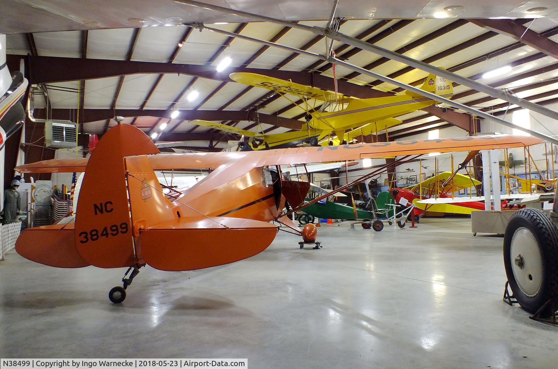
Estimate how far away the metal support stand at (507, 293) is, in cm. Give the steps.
Edge pixels: (506, 280), (516, 303)
Real size: about 25.8 cm
Size in pixels = sqrt((516 - 506)^2 + (303 - 280)^2) = 25 px
Focal length: about 330 px
Distance = focal length * real size / size in pixels = 330 * 25.8 / 25 = 340.6 cm
